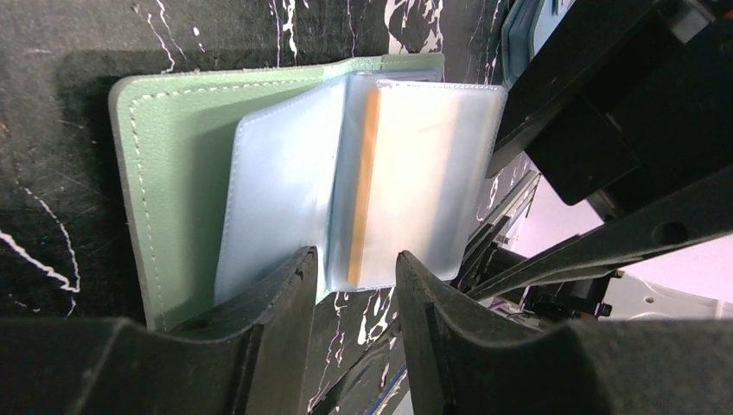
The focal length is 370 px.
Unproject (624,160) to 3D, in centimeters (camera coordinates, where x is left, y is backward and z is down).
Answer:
(-11.0, -15.4, -2.1)

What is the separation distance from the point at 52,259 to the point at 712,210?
0.182 meters

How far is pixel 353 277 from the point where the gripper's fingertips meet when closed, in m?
0.015

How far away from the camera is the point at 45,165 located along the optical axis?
2.75 inches

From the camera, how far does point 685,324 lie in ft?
0.110

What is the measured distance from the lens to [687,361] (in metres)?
0.031

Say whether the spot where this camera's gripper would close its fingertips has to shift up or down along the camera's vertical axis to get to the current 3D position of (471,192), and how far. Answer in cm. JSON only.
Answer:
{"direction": "up", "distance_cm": 2.6}

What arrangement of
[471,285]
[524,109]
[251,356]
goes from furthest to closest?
[471,285], [524,109], [251,356]

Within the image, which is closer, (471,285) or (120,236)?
(120,236)

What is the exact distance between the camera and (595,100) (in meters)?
0.155

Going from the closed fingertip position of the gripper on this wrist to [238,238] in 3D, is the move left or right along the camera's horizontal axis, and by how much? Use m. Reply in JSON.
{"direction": "left", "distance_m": 0.032}

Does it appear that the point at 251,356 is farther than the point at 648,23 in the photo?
No

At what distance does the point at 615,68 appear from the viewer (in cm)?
14.4

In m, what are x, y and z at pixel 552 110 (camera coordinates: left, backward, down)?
(-0.077, -0.148, -0.040)

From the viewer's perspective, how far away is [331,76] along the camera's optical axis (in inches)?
4.83

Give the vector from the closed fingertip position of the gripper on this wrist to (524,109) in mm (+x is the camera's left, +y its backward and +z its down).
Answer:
(-69, 0, -59)

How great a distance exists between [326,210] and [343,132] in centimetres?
3.1

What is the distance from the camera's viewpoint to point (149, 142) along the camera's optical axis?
80mm

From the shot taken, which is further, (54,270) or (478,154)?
(478,154)

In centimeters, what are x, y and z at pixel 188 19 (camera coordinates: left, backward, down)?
(3.8, -8.3, -4.3)

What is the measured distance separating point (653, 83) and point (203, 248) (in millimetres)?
163

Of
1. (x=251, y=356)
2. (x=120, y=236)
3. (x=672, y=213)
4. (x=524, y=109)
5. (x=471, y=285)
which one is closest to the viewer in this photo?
(x=251, y=356)

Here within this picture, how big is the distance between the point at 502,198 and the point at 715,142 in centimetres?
36.1

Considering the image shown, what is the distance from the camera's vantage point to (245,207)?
0.103 meters

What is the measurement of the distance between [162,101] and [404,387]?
0.373 m

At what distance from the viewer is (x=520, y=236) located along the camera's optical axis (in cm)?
74.8

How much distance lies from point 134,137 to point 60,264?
0.031 m
